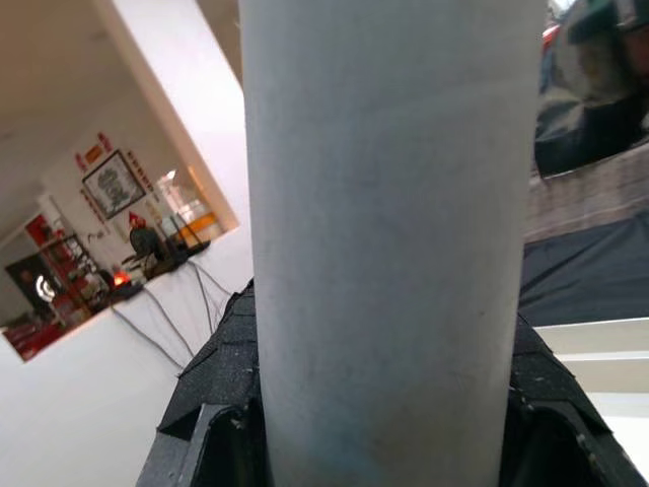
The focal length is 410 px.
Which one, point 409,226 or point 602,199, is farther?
point 602,199

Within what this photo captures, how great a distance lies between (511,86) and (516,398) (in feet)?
0.15

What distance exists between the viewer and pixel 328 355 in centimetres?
5.5

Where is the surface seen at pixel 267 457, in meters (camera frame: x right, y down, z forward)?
(-0.009, 0.033, 0.063)

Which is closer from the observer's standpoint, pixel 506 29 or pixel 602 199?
pixel 506 29

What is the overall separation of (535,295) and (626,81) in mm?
632

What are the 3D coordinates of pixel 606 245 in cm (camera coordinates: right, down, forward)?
(37.8, 0.4, 55.0)

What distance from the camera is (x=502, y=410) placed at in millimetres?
61

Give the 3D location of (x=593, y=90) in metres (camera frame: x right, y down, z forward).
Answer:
(0.565, -0.316, 0.860)

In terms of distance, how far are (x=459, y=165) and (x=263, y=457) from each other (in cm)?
5.1

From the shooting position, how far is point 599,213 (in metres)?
0.86

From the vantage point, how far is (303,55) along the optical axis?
0.169 feet

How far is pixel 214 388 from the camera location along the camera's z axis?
0.204 feet

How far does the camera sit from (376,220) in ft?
0.17

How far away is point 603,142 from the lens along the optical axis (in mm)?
866

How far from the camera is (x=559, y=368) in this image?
6.8 cm

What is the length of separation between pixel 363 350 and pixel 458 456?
0.81 inches

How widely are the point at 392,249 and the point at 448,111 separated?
0.060 feet

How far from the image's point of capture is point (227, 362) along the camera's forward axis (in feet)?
0.22

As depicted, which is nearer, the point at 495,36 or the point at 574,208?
the point at 495,36
